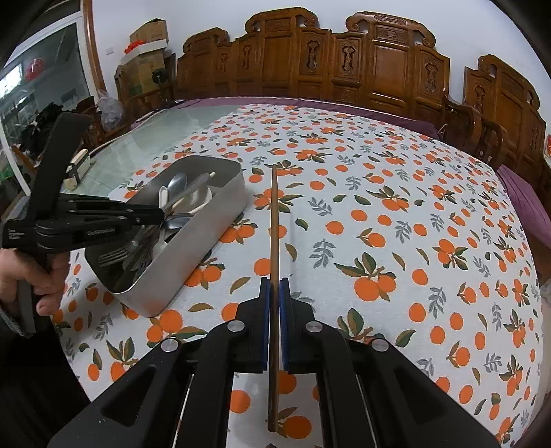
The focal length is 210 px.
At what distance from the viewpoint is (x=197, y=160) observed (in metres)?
0.284

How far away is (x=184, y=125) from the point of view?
0.580m

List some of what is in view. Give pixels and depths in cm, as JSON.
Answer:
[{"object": "dark brown chopstick", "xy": [274, 221], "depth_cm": 16.0}, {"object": "tray", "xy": [207, 238], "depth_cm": 21.9}, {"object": "orange-print cloth", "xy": [396, 207], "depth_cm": 25.7}]

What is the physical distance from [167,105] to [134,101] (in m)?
0.309

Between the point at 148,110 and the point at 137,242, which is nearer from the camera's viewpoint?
the point at 137,242

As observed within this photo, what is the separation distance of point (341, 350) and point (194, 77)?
200.0 centimetres

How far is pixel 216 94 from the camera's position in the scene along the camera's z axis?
4.452 ft

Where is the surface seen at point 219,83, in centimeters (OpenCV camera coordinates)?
(-42.0, -114.7, 129.7)

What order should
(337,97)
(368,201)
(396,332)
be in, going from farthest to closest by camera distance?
(337,97) > (368,201) > (396,332)

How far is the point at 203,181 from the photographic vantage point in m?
0.262

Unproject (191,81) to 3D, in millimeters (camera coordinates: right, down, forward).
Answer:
(-711, -1302, 1386)

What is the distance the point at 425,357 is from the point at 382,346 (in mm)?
135

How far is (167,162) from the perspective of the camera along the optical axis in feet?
1.309

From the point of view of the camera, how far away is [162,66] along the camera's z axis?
4.300 ft

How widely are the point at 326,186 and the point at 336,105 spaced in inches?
36.75

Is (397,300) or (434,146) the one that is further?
(434,146)

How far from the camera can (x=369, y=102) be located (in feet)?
3.041

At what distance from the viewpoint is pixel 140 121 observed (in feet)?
3.979
